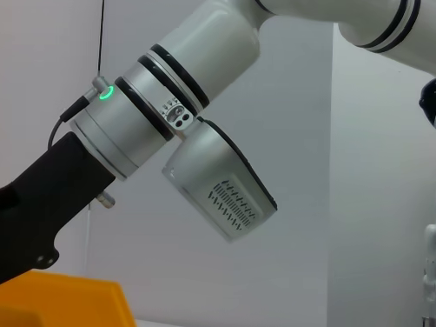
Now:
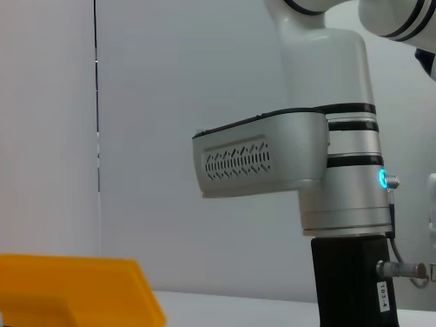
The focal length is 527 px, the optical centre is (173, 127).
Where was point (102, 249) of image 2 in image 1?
[87, 271]
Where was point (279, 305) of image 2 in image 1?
out of view
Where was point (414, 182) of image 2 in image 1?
[411, 231]
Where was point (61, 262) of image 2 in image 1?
[40, 278]
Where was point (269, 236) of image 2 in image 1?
[260, 271]
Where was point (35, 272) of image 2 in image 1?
[12, 287]
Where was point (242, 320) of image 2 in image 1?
out of view
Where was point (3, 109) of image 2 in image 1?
out of view
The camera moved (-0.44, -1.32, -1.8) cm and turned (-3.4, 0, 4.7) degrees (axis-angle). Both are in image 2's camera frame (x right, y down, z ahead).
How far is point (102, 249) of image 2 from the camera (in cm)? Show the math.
Same point in image 1: (87, 271)
Lens distortion: small
With the camera's turn undone = (87, 271) rotated by (3.4, 0, -4.7) degrees = (99, 244)
Parallax in y = 244 - 249 = -5 px, too small to triangulate
Estimated depth: about 94.8 cm
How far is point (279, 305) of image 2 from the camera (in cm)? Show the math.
Same point in image 1: out of view, so can't triangulate
Estimated depth: about 79.7 cm
